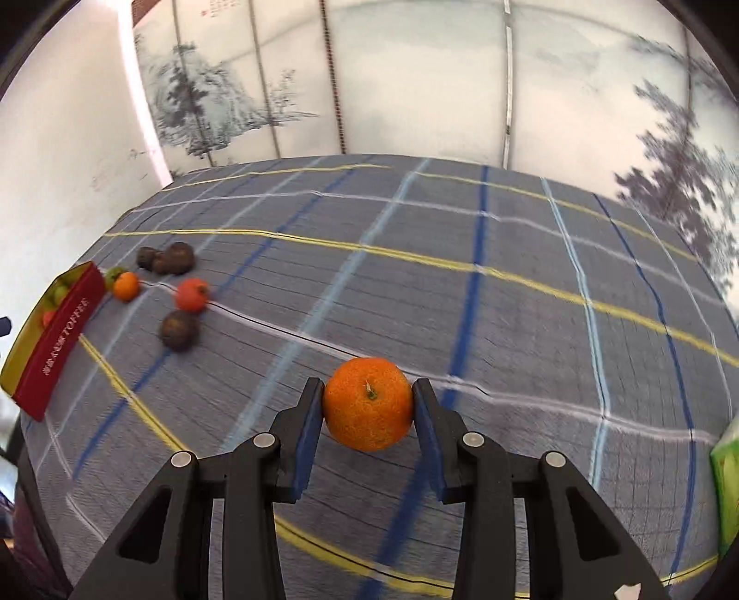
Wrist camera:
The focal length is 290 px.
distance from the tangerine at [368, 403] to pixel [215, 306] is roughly 18.4 centimeters
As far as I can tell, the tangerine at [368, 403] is 10.3 centimeters from the camera.
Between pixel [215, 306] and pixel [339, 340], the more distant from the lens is pixel [215, 306].
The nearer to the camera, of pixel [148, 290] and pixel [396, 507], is pixel [396, 507].
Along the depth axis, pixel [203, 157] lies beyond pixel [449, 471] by 114.8 centimeters.
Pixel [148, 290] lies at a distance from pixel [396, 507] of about 32.7 centimeters.
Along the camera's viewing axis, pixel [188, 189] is 53.1 centimeters out.
